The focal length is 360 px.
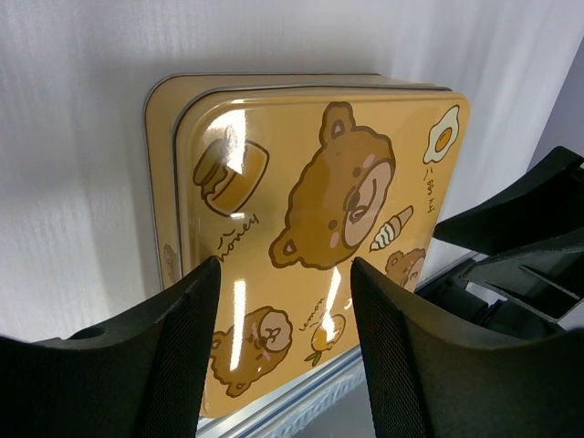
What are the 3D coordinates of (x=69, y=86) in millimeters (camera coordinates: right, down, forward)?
(-89, -54, 141)

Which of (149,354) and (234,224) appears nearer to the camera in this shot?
(149,354)

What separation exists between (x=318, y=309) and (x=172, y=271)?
0.287 feet

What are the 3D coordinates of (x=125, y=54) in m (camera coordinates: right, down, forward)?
(-0.070, -0.070, 0.149)

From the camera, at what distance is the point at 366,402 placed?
52.6 centimetres

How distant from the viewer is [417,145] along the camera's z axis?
0.657 ft

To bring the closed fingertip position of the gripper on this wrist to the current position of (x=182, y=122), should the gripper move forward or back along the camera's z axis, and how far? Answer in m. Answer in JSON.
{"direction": "back", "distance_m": 0.022}

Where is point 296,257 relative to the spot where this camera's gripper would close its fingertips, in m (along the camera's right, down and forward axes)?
(0.005, 0.000, 0.032)

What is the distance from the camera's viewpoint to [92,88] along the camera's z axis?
14.6 cm

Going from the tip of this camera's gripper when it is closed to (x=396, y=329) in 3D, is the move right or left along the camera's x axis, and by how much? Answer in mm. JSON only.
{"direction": "right", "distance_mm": 28}

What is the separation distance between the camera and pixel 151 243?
0.194m

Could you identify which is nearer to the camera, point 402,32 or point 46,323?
point 46,323

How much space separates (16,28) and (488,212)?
290 mm

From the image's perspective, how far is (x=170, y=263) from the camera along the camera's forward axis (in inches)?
6.94

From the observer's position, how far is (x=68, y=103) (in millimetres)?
143

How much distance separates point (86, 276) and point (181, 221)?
0.242 ft

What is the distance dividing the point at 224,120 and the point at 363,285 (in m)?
0.075

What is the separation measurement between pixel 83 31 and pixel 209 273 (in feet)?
0.347

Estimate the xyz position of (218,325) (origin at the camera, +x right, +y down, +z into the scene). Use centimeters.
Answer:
(-3.5, 4.9, 17.0)

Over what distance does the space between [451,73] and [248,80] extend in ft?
0.754

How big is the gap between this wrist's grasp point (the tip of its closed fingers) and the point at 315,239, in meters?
0.039

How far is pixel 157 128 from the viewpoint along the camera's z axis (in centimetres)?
15.1

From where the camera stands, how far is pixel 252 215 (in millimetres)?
153

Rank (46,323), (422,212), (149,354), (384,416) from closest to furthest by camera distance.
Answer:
(149,354), (384,416), (46,323), (422,212)

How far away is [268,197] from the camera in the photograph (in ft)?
0.505

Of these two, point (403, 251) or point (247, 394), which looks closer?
point (247, 394)

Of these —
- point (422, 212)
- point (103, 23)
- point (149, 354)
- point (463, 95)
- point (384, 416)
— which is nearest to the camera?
point (149, 354)
